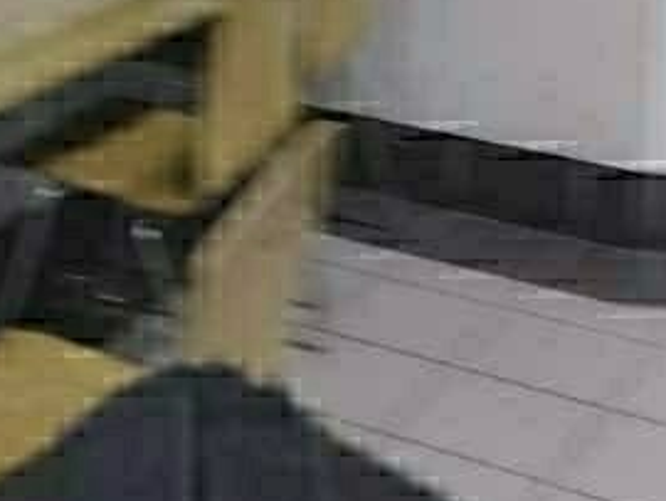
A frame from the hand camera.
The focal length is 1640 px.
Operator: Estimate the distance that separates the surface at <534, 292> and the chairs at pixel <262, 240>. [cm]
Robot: 160.8 cm.
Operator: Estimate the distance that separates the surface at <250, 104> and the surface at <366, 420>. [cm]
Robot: 55.9 cm.
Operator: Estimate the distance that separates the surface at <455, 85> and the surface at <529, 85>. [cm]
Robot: 15.0 cm.
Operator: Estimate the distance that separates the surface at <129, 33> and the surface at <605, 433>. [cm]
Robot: 97.6 cm.
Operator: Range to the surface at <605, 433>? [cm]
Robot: 261.5 cm.
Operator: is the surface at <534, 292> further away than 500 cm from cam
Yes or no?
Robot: No.
